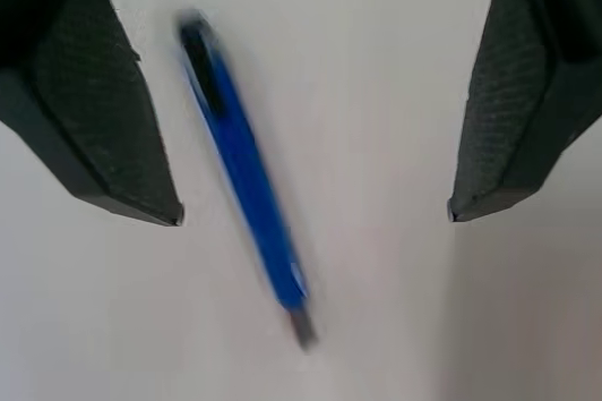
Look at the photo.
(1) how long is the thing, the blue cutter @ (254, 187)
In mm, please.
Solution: 135 mm
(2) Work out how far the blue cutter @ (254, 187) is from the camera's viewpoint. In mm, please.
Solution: 169 mm
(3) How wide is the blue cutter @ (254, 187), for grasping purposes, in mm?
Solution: 14 mm
